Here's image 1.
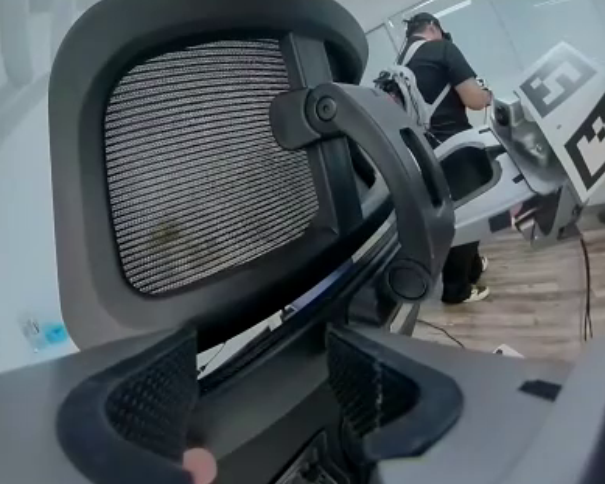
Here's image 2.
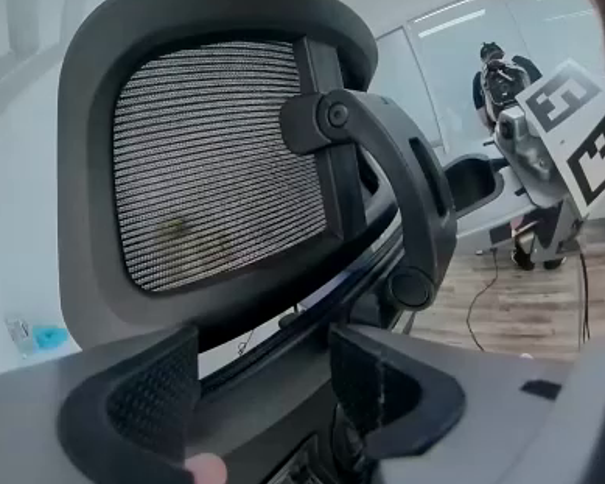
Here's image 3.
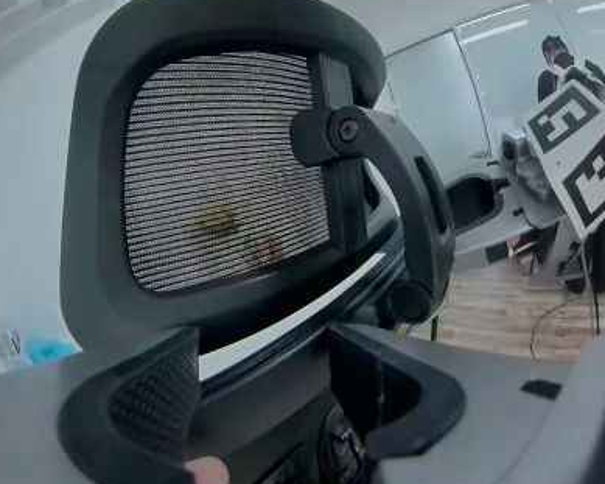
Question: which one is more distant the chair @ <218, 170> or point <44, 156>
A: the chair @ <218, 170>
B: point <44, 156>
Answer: B

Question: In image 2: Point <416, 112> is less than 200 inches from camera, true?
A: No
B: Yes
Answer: B

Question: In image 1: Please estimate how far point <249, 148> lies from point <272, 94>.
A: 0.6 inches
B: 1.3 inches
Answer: B

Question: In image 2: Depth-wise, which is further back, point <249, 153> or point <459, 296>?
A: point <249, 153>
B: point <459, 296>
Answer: B

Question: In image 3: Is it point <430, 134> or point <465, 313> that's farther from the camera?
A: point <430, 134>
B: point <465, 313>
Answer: A

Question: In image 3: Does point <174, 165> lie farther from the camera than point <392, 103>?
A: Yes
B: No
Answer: B

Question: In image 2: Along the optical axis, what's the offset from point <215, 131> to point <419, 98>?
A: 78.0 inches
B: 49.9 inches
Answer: A

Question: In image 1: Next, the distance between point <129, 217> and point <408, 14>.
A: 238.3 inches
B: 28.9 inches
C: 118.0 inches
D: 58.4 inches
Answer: C

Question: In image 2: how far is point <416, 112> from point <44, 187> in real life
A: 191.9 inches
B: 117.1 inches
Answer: B

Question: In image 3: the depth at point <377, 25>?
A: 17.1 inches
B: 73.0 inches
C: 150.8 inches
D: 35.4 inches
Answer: B

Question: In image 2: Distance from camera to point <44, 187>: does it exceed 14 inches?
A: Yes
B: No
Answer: A

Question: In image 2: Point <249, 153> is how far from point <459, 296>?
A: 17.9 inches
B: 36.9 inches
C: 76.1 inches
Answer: C

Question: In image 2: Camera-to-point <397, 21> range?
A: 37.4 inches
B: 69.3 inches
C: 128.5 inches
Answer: B

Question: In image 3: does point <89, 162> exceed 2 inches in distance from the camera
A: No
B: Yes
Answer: B

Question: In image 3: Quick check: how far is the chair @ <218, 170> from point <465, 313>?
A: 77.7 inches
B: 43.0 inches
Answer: A

